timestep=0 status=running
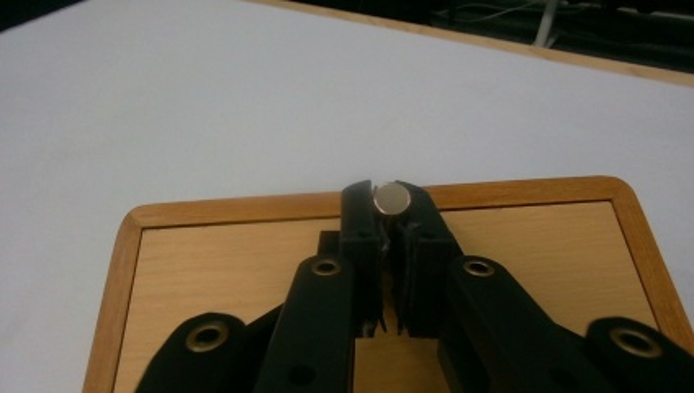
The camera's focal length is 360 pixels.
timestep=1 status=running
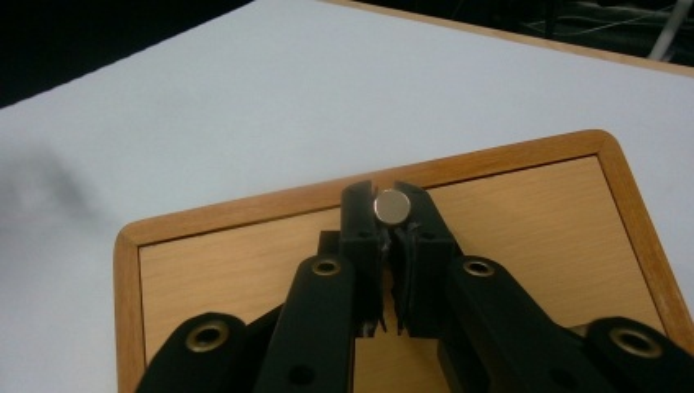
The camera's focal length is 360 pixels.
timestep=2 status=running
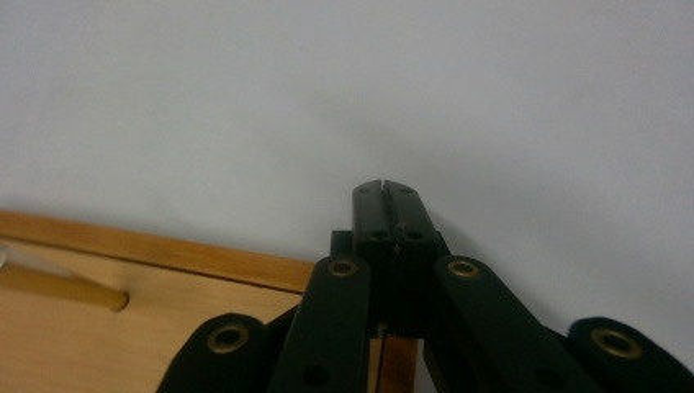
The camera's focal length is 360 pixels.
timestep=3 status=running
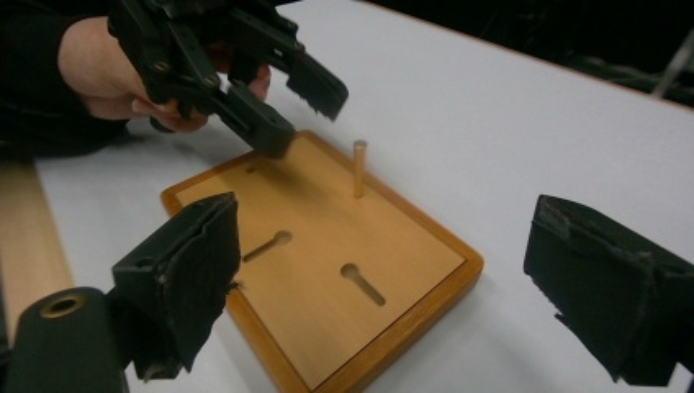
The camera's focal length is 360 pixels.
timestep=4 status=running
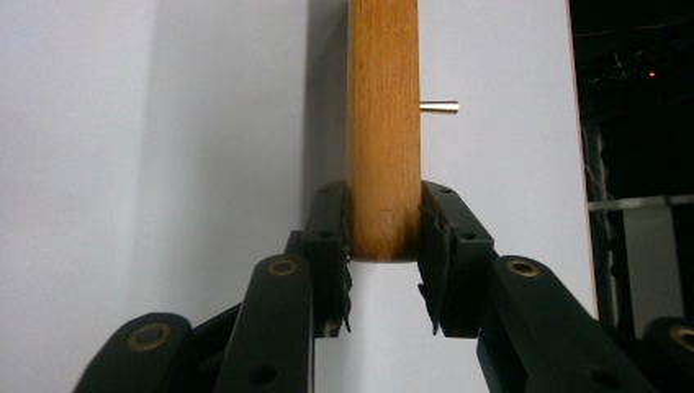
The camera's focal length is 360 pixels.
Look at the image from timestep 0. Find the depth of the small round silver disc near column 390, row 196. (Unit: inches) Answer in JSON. {"value_in": 4}
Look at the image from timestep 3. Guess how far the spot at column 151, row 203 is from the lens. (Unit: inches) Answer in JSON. {"value_in": 10}
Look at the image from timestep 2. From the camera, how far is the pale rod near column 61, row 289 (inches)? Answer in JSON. {"value_in": 4}
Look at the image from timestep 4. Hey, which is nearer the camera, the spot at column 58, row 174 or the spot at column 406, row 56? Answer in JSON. {"value": "spot at column 406, row 56"}
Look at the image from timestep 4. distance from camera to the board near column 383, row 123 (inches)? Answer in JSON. {"value_in": 4}
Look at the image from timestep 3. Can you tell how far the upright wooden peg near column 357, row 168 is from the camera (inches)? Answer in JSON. {"value_in": 8}
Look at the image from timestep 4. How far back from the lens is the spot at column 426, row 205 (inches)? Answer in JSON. {"value_in": 4}
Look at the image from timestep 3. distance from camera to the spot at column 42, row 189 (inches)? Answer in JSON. {"value_in": 10}
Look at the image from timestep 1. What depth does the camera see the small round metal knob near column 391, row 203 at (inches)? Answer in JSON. {"value_in": 4}
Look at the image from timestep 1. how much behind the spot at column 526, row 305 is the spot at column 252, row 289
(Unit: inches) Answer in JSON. {"value_in": 1}
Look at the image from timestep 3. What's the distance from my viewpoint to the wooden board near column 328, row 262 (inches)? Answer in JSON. {"value_in": 8}
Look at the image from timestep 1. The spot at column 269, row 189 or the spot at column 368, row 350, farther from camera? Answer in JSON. {"value": "spot at column 269, row 189"}
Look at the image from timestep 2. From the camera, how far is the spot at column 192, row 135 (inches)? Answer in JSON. {"value_in": 6}
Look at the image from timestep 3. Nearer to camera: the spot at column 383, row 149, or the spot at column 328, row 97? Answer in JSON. {"value": "spot at column 328, row 97"}
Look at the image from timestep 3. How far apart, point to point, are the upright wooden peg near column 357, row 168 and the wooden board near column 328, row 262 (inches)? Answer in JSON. {"value_in": 2}
